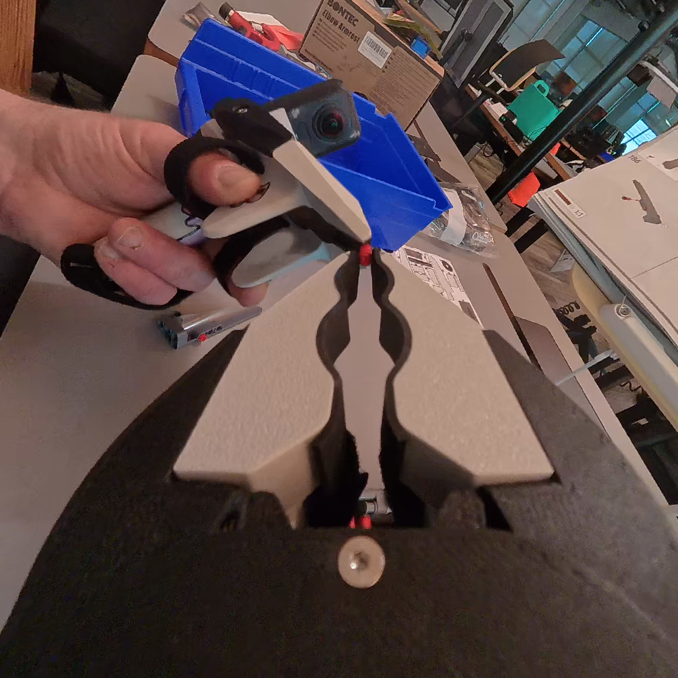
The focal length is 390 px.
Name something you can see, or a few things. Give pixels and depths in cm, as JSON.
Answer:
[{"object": "table", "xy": [52, 370], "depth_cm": 24.9}]

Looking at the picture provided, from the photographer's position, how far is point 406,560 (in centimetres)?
5.3

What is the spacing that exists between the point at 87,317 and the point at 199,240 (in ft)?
0.39

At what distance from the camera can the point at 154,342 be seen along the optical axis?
0.950ft

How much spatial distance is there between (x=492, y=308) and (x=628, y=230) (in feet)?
0.86

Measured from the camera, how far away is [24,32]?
0.48 meters

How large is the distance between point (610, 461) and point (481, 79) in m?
3.44

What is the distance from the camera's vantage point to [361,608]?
0.163ft

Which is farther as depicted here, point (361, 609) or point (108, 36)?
point (108, 36)

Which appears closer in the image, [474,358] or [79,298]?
[474,358]

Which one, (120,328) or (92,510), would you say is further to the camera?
(120,328)

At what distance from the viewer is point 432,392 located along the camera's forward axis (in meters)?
0.08

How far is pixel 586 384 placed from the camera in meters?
0.63

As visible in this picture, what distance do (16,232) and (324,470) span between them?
21.6 cm

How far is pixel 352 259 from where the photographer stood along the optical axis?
0.398 feet

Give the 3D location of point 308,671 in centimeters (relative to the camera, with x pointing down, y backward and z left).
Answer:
(3.4, -4.6, 0.3)

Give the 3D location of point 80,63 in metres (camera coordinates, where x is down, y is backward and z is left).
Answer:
(-0.530, -0.715, 0.486)

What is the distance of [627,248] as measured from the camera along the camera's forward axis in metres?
0.34
